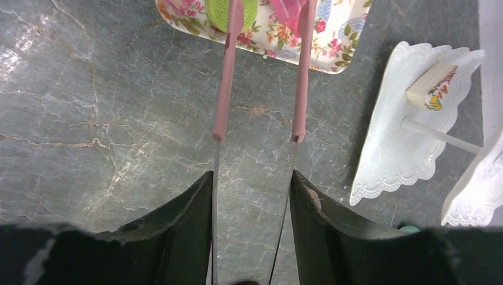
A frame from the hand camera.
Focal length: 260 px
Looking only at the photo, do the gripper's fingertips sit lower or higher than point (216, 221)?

Higher.

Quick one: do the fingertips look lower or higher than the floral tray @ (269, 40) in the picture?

Lower.

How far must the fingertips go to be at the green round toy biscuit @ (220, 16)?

About 13.8 centimetres.

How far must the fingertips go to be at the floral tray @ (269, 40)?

About 15.2 centimetres.

